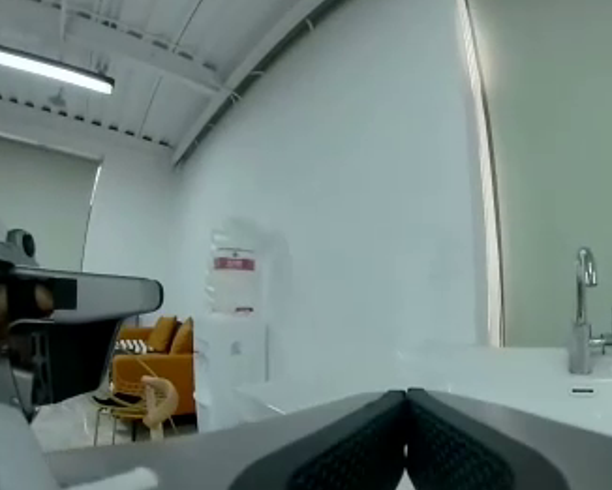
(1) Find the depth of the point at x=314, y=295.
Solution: 1.18 meters.
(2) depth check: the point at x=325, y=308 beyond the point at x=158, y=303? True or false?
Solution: True.
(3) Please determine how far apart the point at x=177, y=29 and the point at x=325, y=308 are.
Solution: 2.43 meters.
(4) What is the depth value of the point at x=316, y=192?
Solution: 1.29 meters.
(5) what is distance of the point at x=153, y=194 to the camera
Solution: 3.88 meters.
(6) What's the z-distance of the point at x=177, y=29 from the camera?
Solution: 2.01 meters.
